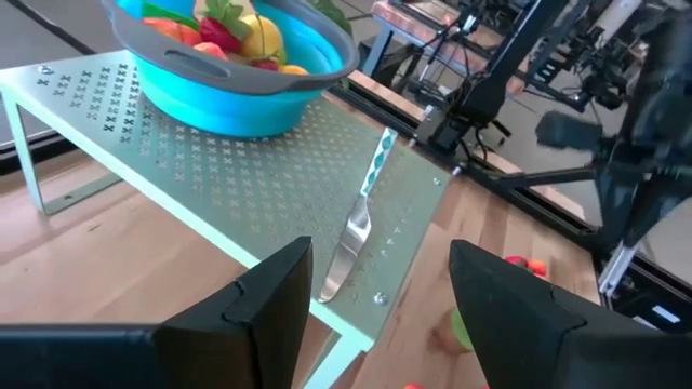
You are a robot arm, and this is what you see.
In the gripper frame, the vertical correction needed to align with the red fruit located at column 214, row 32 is 83 mm up.
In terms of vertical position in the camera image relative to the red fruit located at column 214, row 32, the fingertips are further down.
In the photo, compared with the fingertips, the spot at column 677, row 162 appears higher.
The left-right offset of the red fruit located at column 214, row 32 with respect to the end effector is 113 mm to the left.
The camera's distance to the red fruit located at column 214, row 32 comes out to 265 mm.
